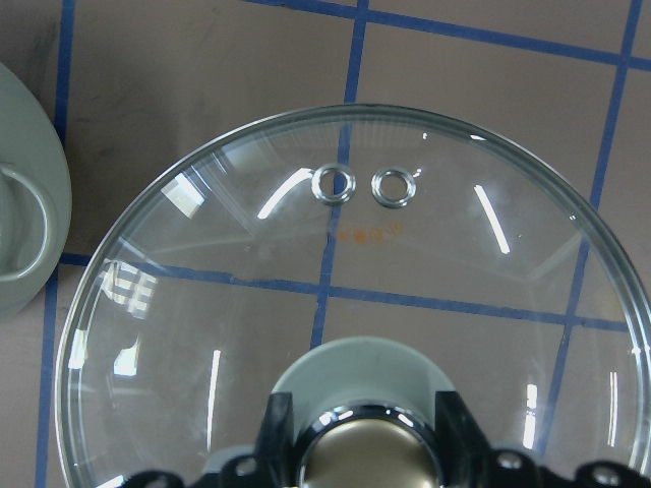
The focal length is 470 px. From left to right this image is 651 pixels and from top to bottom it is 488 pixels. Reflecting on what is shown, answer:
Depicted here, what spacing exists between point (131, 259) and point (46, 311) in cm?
27.8

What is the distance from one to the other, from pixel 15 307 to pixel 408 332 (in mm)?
319

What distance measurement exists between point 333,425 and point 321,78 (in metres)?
0.33

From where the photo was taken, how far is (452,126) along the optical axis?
0.19 metres

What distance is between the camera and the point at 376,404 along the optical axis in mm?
137

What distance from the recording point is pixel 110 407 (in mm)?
209

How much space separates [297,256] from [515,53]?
0.835ft

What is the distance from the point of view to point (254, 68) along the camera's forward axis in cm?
39.2

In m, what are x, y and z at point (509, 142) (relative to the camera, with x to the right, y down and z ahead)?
(0.071, -0.039, 0.189)

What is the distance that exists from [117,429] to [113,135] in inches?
10.49

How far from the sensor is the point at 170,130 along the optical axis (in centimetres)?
39.6

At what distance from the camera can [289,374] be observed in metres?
0.16

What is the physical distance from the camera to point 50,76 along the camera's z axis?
38.4 cm

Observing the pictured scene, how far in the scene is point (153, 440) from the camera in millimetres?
228

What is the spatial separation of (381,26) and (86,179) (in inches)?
11.03

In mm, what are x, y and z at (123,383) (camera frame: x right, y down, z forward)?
(-95, 65, 215)

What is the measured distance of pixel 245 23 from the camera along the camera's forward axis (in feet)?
1.27

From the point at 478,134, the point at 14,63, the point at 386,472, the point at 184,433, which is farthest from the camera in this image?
the point at 14,63

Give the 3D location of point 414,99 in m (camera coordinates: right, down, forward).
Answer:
(0.071, -0.122, 0.404)

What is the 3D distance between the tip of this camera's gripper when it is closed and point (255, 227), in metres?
0.12

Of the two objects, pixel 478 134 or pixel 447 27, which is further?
pixel 447 27

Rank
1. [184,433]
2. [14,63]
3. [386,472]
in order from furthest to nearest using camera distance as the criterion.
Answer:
[14,63]
[184,433]
[386,472]

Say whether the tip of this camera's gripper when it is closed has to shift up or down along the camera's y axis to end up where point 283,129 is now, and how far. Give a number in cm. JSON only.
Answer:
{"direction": "up", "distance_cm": 10.6}

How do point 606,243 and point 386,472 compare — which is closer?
point 386,472

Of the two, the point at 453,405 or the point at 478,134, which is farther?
the point at 478,134

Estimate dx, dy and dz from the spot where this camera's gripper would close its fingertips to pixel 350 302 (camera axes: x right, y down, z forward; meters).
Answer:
(0.006, -0.005, 0.258)

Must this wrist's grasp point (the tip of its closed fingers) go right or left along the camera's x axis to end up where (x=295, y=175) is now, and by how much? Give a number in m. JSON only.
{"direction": "left", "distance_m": 0.028}
